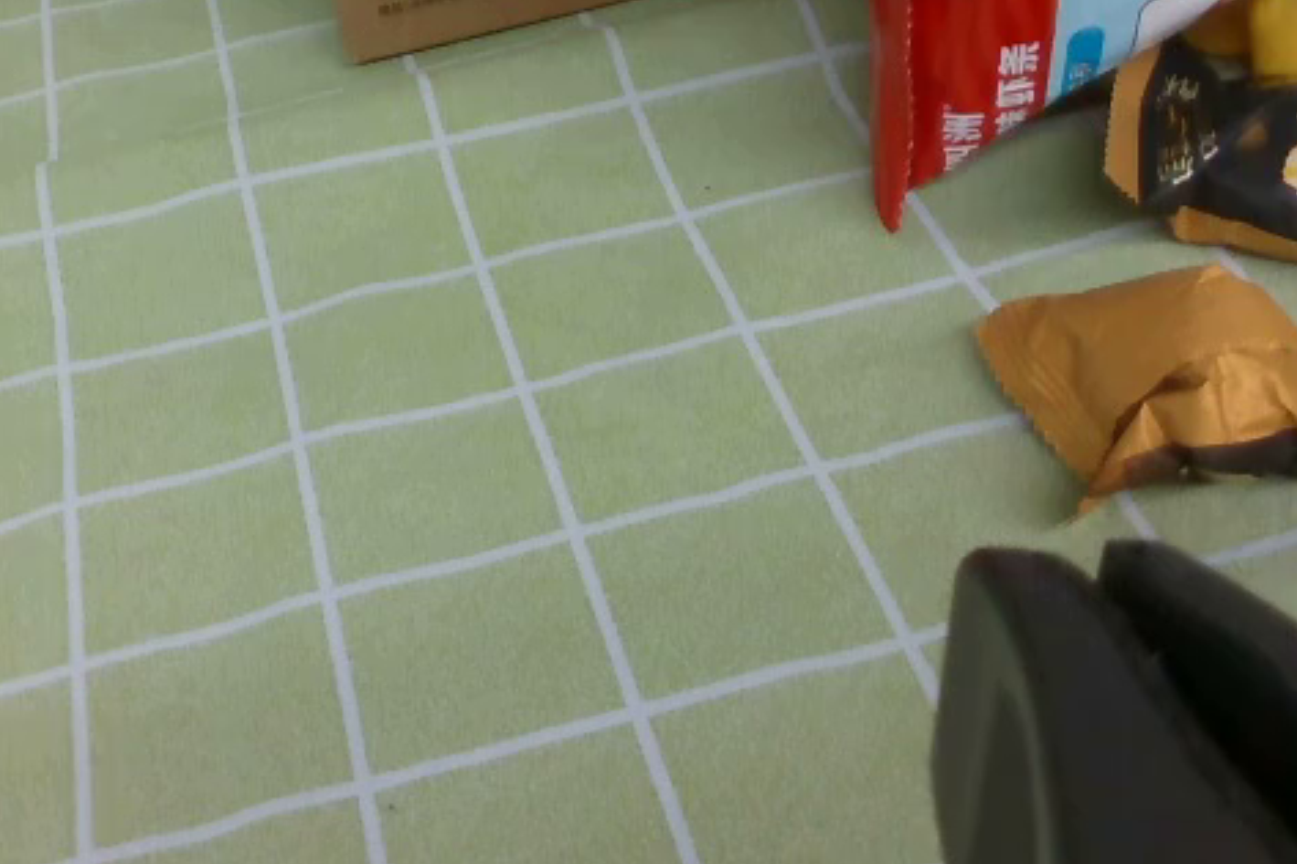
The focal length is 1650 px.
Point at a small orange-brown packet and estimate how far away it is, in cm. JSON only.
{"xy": [1158, 377], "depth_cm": 29.2}
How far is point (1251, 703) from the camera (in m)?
0.090
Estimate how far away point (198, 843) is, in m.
0.279
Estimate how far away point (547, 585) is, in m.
0.309
